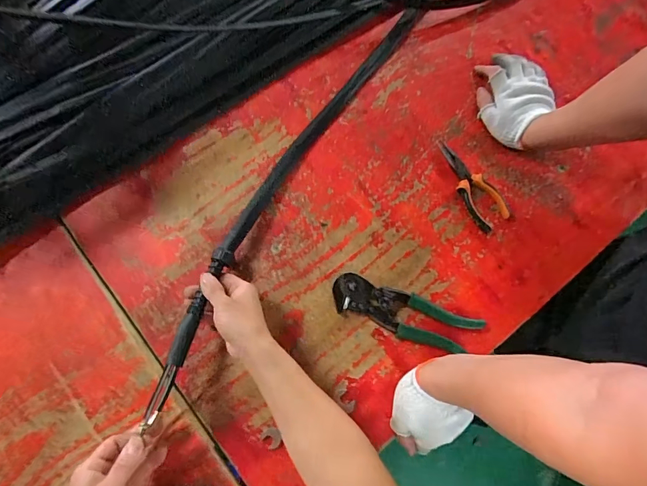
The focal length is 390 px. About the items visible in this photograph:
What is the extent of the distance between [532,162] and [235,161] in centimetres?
47.9

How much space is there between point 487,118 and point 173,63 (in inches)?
19.23

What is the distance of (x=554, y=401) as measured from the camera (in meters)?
0.315

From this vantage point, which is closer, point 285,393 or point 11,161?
point 285,393

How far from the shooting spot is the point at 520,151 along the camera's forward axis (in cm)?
62.6

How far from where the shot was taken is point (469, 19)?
67.9 centimetres

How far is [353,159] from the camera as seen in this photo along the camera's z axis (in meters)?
0.626

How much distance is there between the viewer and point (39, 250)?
0.583 m

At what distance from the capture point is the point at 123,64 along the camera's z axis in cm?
57.3

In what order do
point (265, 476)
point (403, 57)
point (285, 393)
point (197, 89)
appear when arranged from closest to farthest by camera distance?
point (285, 393), point (265, 476), point (197, 89), point (403, 57)

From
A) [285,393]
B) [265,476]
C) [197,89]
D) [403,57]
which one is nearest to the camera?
[285,393]

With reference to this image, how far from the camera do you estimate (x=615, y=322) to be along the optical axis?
53.7cm

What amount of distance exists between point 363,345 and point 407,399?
0.093 metres

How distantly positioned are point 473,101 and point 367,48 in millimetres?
202

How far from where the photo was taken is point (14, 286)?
0.565m

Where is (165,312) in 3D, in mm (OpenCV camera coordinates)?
(-232, 101, 572)

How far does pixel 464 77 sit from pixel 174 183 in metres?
0.511

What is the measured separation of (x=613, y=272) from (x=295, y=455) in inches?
20.97

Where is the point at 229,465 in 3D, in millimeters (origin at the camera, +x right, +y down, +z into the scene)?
(-128, 305, 536)

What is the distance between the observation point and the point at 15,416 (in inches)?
21.14

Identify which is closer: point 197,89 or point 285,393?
point 285,393

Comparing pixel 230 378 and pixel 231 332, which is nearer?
pixel 231 332

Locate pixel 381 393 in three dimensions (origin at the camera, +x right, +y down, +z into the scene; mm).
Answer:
(83, 214, 557)
